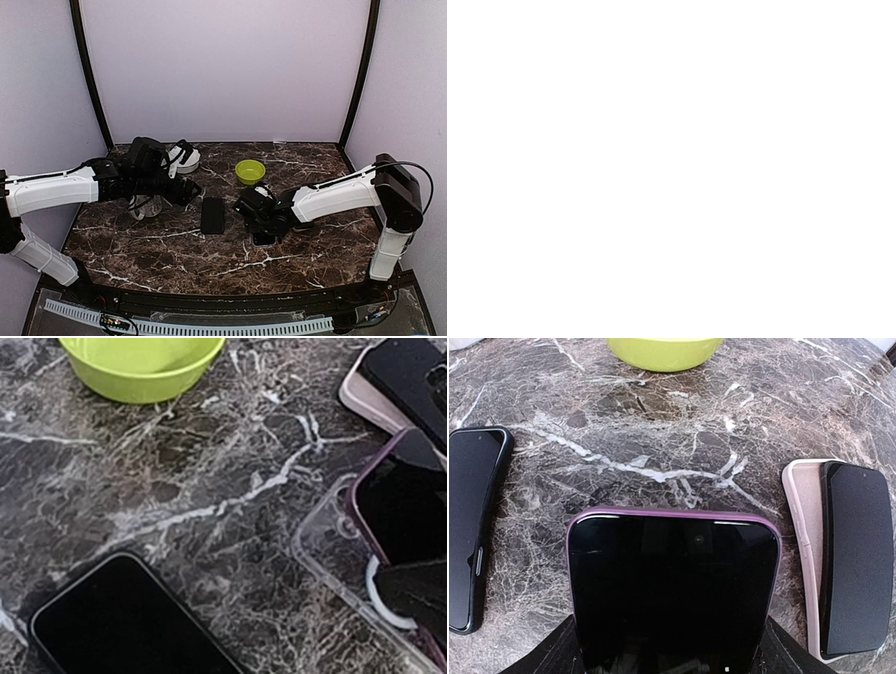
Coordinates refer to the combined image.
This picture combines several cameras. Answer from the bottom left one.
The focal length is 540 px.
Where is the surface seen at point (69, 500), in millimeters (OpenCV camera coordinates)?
(-92, -4, 317)

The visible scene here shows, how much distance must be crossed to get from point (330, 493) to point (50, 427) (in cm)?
18.9

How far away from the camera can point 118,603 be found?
0.922 ft

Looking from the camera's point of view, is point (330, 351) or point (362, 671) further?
point (330, 351)

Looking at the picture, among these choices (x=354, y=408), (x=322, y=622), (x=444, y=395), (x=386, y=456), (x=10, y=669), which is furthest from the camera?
(x=354, y=408)

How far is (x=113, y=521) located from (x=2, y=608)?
0.272 feet

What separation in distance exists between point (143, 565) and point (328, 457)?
0.15 metres

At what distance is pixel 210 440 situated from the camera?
0.36 meters

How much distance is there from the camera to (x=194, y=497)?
0.33 meters

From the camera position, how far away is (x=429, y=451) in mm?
294

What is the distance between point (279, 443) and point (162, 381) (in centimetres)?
9.5

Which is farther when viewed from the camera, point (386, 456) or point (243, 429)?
point (243, 429)

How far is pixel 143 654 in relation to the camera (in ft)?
0.89

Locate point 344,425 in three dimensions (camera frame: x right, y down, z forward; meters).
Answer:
(0.089, -0.058, 0.388)

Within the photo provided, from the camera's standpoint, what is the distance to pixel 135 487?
0.33m

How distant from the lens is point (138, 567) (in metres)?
0.29

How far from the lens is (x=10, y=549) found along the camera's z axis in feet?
0.96
